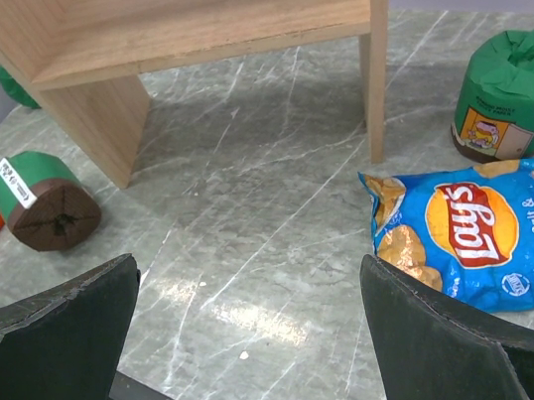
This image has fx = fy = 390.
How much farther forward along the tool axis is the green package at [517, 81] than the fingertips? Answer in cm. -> ~28.3 centimeters
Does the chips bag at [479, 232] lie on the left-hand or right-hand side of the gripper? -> Right
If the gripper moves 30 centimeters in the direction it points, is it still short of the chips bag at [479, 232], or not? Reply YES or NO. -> NO
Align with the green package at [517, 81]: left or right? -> Right
